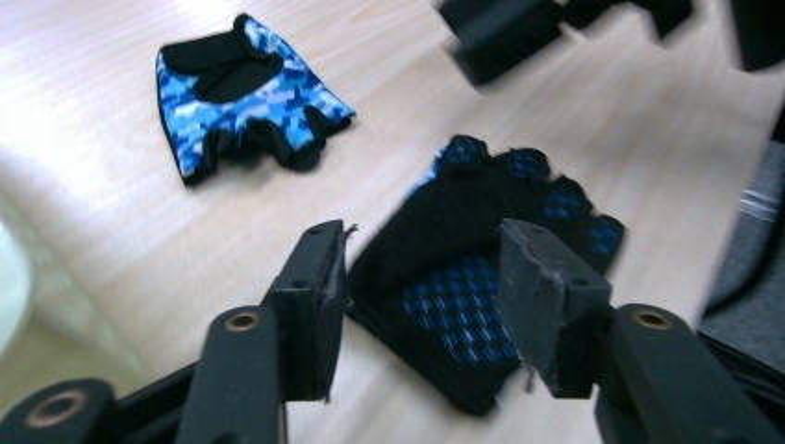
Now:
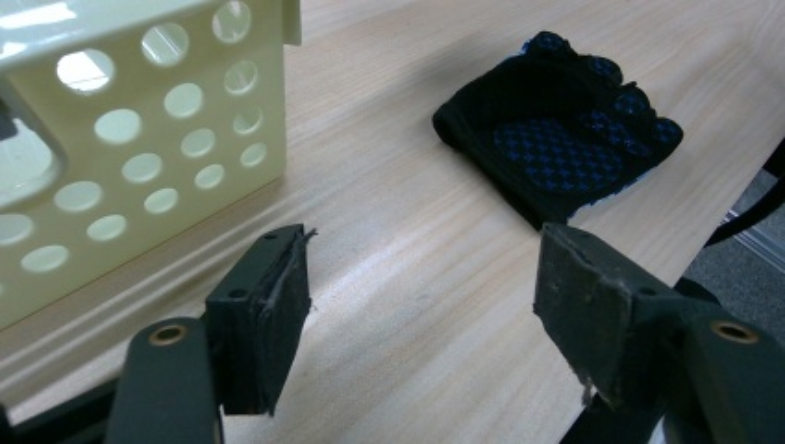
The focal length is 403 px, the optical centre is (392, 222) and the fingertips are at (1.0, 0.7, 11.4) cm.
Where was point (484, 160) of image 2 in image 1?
[391, 342]
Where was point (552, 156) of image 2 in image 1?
[473, 313]
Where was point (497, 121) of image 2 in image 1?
[406, 278]
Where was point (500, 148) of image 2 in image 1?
[413, 318]
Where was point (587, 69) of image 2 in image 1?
[508, 174]
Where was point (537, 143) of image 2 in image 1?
[455, 298]
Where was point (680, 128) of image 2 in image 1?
[621, 226]
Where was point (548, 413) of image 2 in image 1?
out of view
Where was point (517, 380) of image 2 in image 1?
out of view
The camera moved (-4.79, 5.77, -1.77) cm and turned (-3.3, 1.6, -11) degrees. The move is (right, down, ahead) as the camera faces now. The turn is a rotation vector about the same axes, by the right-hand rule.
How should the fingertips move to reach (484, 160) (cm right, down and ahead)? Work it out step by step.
Match in image 1: (391, 342)
Lens distortion: small
With the camera's turn undone = (391, 342) rotated by (3.3, -1.6, 11) degrees = (360, 314)
Parallax in y = 314 − 160 = 154 px
Pixels from centre = 314 − 222 = 92 px
Depth = (focal length × move down − pixels from centre × move ahead) ÷ parallax = (403 × 5.77 − 92 × (-1.77)) ÷ 154 = (2325.31 − (-162.84)) ÷ 154 = 2488.15 ÷ 154 = 16.2 cm
Right of the camera = (x − centre x) × depth ÷ focal length = (484 − 392) × 16.2 ÷ 403 = 3.7 cm
Down from the camera = (y − centre y) × depth ÷ focal length = (160 − 222) × 16.2 ÷ 403 = -2.5 cm
From the fingertips = (right, down, depth) − fingertips = (3.7, -2.5, 16.2) − (1.0, 0.7, 11.4) = (2.7, -3.2, 4.8) cm
Between the fingers? no
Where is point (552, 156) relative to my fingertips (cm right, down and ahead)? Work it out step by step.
Match in image 1: (473, 313)
Lens distortion: small
With the camera's turn undone = (473, 313) rotated by (3.3, -1.6, 11) degrees = (444, 301)
Parallax in y = 301 − 156 = 145 px
Pixels from centre = 301 − 222 = 79 px
Depth = (focal length × move down − pixels from centre × move ahead) ÷ parallax = (403 × 5.77 − 79 × (-1.77)) ÷ 145 = (2325.31 − (-139.83)) ÷ 145 = 2465.14 ÷ 145 = 17.0 cm
Right of the camera = (x − centre x) × depth ÷ focal length = (552 − 392) × 17.0 ÷ 403 = 6.7 cm
Down from the camera = (y − centre y) × depth ÷ focal length = (156 − 222) × 17.0 ÷ 403 = -2.8 cm
From the fingertips = (right, down, depth) − fingertips = (6.7, -2.8, 17.0) − (1.0, 0.7, 11.4) = (5.7, -3.5, 5.6) cm
Between the fingers? no
